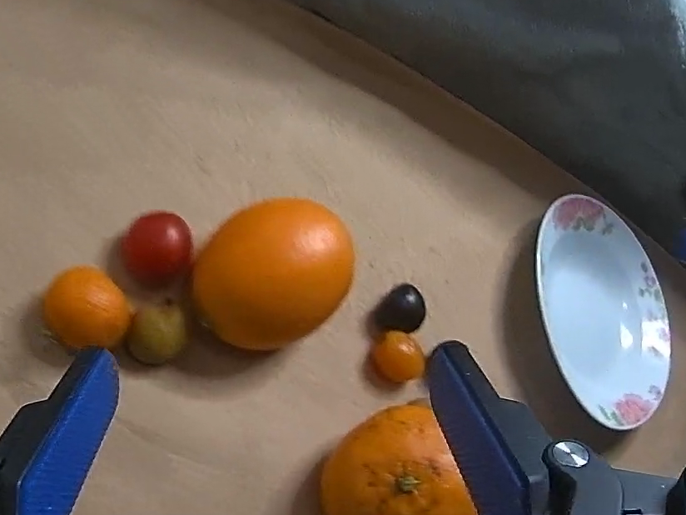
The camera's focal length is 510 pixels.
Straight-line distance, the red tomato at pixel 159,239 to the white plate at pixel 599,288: 0.34 m.
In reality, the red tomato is 0.03 m wide.
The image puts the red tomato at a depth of 0.22 m.
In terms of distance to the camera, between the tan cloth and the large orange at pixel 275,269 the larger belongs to the tan cloth.
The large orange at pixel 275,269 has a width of 0.07 m.
